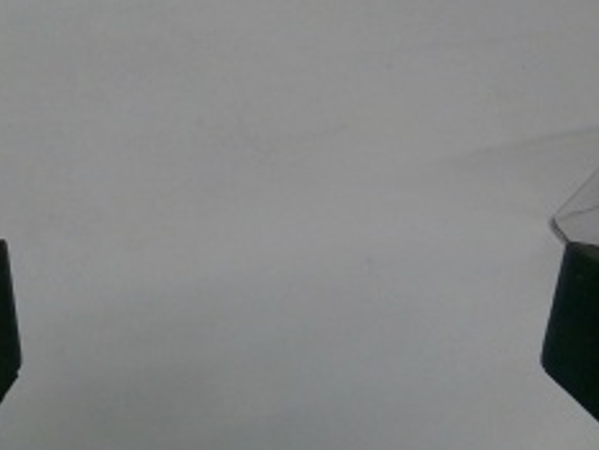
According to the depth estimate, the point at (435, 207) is 10.8 in from the camera.
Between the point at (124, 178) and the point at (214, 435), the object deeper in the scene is the point at (124, 178).
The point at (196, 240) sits 9.2 in from the camera.
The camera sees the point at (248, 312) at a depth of 8.6 in.
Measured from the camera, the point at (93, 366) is 7.5 in away.
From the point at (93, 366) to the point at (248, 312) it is 2.4 in.
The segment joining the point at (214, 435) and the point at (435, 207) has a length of 6.0 in.
